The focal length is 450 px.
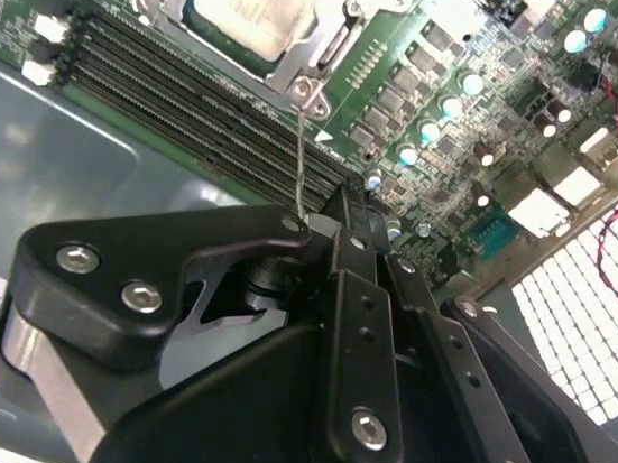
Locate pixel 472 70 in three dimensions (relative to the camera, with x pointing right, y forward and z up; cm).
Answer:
(7.0, 18.7, 6.9)

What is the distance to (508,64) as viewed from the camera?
184 mm

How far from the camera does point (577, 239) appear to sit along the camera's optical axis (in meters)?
0.19

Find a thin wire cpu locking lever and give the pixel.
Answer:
(301, 148)

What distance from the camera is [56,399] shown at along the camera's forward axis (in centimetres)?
6.9

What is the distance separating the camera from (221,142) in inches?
8.37

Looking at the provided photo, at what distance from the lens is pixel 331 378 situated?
0.07 m

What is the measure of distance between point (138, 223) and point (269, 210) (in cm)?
3.5

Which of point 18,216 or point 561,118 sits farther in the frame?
point 18,216

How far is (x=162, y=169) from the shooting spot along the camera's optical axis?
215mm

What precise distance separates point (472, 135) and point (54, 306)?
0.612ft

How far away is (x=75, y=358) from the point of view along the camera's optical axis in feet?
0.22

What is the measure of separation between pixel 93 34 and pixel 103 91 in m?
0.03

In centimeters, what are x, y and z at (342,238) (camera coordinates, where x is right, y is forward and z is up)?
(0.9, 11.8, -0.2)

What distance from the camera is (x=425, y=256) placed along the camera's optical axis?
245 millimetres

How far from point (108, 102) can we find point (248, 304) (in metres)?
0.14

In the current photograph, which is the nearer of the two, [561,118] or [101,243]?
[101,243]

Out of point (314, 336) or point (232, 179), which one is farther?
point (232, 179)

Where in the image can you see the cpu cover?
[341, 18]
